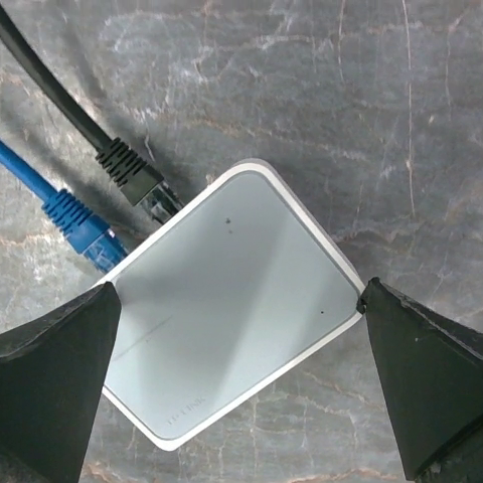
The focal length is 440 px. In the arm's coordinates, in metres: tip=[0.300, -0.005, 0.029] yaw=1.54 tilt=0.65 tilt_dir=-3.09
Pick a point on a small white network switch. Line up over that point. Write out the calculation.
Small white network switch: pixel (223, 343)
Going straight down, the gripper lands at: (240, 291)
Offset right in the image ~ -0.006 m
Offset up in the image ~ -0.019 m
Image right, in the arm's axes = (cos(yaw), sin(yaw)) = (cos(1.54), sin(1.54)) = (0.031, 1.000)
Image up, in the arm's axes = (-sin(yaw), cos(yaw)) = (-1.000, 0.031)
Move = offset right * image right + offset up * image up = -0.006 * (0.031, 1.000) + (-0.019) * (-1.000, 0.031) = (0.019, -0.007) m
New position = tip + move = (0.300, -0.005) + (0.019, -0.007) = (0.319, -0.012) m
Distance to move = sqrt(0.019**2 + (-0.007)**2) = 0.02025 m
Lined up before moving (within 0.02 m)? 0.02025 >= 0.02, so no
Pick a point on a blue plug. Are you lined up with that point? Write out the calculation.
Blue plug: pixel (85, 234)
Going straight down, the gripper lands at: (240, 291)
Offset right in the image ~ -0.058 m
Offset up in the image ~ 0.017 m
Image right, in the arm's axes = (cos(yaw), sin(yaw)) = (cos(1.54), sin(1.54)) = (0.031, 1.000)
Image up, in the arm's axes = (-sin(yaw), cos(yaw)) = (-1.000, 0.031)
Move = offset right * image right + offset up * image up = -0.058 * (0.031, 1.000) + 0.017 * (-1.000, 0.031) = (-0.019, -0.057) m
New position = tip + move = (0.300, -0.005) + (-0.019, -0.057) = (0.281, -0.062) m
Distance to move = sqrt((-0.019)**2 + (-0.057)**2) = 0.060 m
Lined up (within 0.02 m)? 0.060 >= 0.02, so no
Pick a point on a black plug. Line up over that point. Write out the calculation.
Black plug: pixel (135, 180)
Going straight down, the gripper lands at: (240, 291)
Offset right in the image ~ -0.038 m
Offset up in the image ~ 0.037 m
Image right, in the arm's axes = (cos(yaw), sin(yaw)) = (cos(1.54), sin(1.54)) = (0.031, 1.000)
Image up, in the arm's axes = (-sin(yaw), cos(yaw)) = (-1.000, 0.031)
Move = offset right * image right + offset up * image up = -0.038 * (0.031, 1.000) + 0.037 * (-1.000, 0.031) = (-0.038, -0.037) m
New position = tip + move = (0.300, -0.005) + (-0.038, -0.037) = (0.262, -0.042) m
Distance to move = sqrt((-0.038)**2 + (-0.037)**2) = 0.053 m
Lined up before moving (within 0.02 m)? 0.053 >= 0.02, so no
